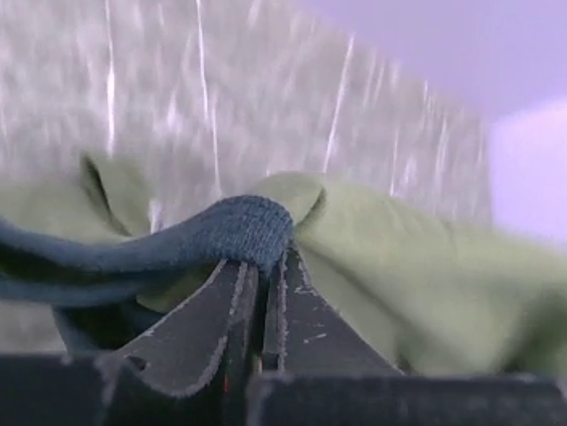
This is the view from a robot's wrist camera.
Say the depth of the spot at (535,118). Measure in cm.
96.0 cm

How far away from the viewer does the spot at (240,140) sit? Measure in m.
0.611 m

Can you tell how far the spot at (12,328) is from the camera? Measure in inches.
17.0 in

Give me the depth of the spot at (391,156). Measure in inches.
31.0 in

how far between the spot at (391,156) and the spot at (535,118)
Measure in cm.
31.9 cm

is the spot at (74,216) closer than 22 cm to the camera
No

